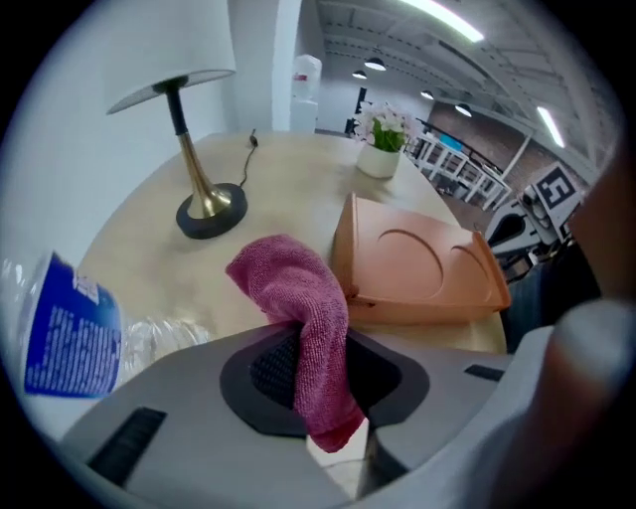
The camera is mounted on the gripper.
What's the distance from my viewpoint to the pink cloth at x=304, y=309? -> About 8.4 centimetres from the camera.
the depth at the spot at x=400, y=161? -> I'd say 53.3 centimetres.
Camera-to-spot at x=246, y=260 range? -> Its depth is about 10.1 centimetres.
Need depth of the spot at x=417, y=219 from the camera. -> Approximately 18.3 centimetres.
Check if the spot at x=385, y=303 is closer to camera than the spot at x=236, y=221. -> Yes.
